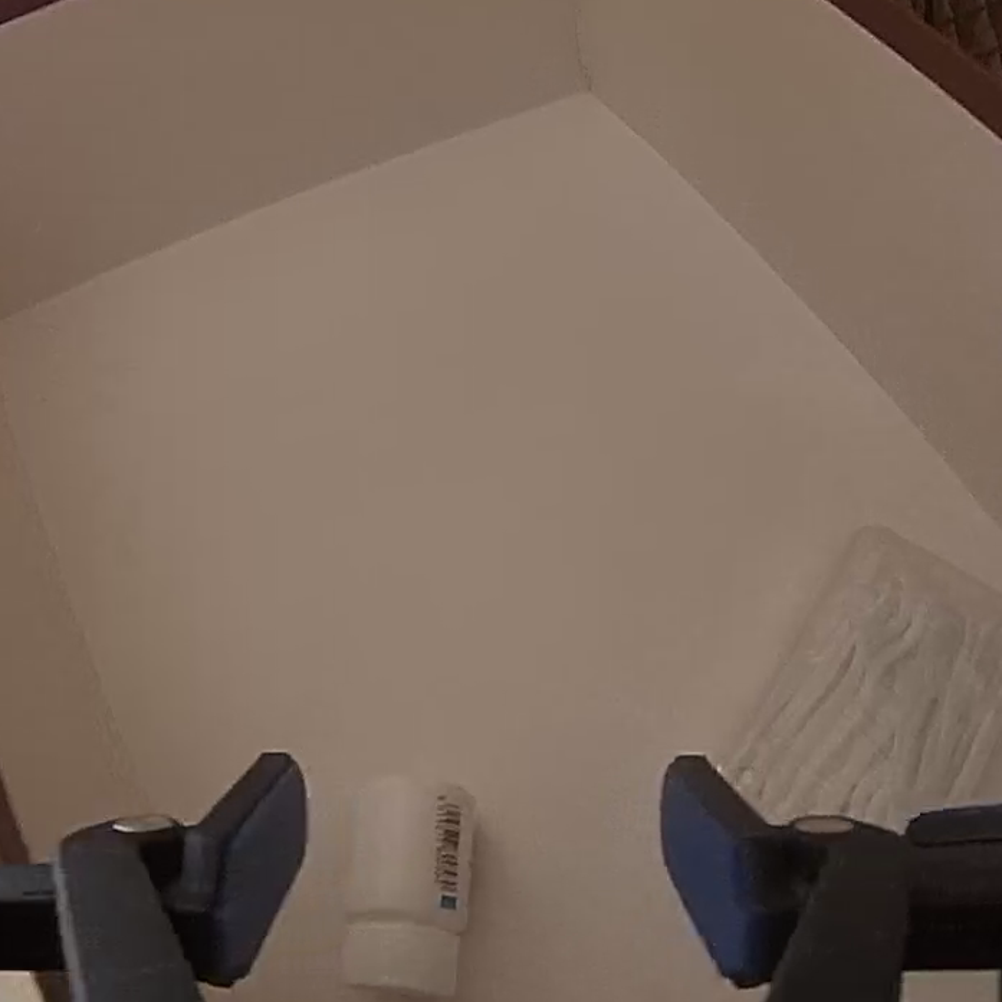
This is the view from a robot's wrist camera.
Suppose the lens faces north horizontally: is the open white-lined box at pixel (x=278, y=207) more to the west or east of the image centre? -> west
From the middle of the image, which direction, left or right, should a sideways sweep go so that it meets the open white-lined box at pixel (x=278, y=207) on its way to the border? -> left
